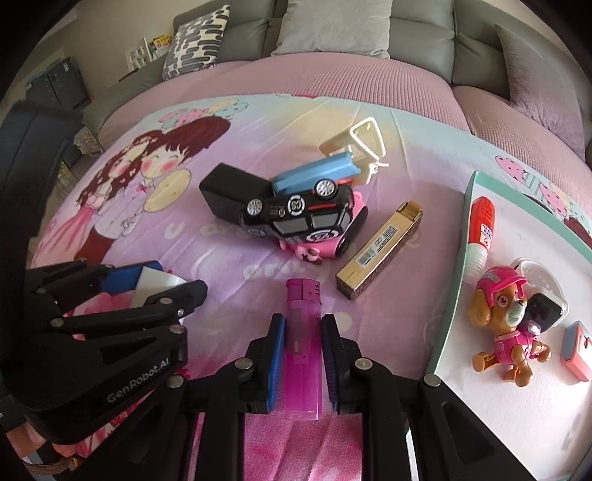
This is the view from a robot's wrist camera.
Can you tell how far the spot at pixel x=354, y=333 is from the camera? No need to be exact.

13 cm

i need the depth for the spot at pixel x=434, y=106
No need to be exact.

29 cm

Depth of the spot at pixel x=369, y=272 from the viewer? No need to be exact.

13 cm

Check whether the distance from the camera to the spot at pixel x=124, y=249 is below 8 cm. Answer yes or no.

no

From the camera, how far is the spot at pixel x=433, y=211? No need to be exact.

16 cm

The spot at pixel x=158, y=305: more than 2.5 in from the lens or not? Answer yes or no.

yes

